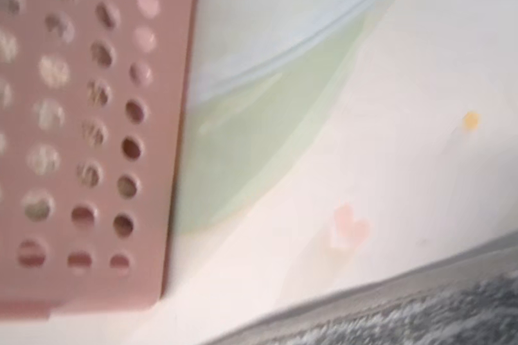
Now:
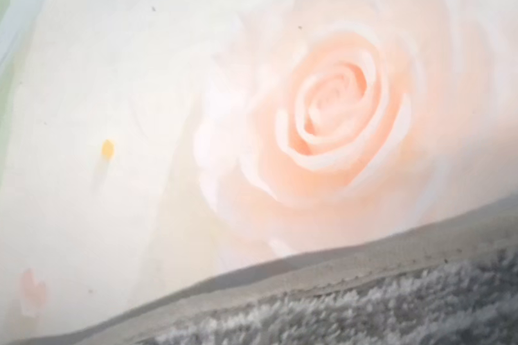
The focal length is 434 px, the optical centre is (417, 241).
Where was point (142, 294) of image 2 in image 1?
[492, 258]
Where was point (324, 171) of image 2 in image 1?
out of view
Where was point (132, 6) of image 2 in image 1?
out of view
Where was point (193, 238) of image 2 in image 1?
out of view
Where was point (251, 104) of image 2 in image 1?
out of view
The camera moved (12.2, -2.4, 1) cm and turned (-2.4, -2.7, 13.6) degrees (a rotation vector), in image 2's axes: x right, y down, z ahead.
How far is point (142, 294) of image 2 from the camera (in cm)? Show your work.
Match in image 1: (492, 258)
Lens distortion: small
Without the rotation = (492, 258) rotated by (2.4, 2.7, -13.6) degrees = (513, 219)
Shift in x = 513 - 142 = 371 px
Pixels from centre = 513 - 417 = 96 px
Depth = (focal length * move right - pixels from centre * move ahead) / shift = (434 * 12.2 - 96 * 1) / 371 = (5294.8 - 96) / 371 = 5198.8 / 371 = 14.0 cm
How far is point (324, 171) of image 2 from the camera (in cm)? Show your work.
Match in image 1: out of view, so can't triangulate
Estimated depth ≈ 11.9 cm
